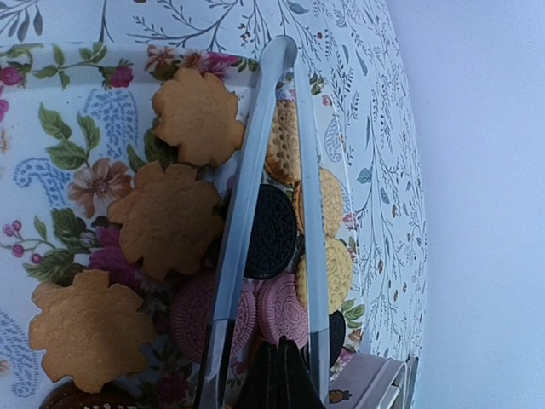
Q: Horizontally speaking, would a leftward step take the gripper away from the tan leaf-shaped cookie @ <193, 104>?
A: no
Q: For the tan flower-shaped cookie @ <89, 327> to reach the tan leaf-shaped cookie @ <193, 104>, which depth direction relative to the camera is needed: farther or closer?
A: farther
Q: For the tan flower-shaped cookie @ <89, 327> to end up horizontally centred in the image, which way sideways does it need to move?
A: right
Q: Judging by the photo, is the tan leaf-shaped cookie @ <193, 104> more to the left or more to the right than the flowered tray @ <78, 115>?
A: right
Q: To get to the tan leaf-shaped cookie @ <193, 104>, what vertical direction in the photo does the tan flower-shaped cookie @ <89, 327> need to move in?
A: up
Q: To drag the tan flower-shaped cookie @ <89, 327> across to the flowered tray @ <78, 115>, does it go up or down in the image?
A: up
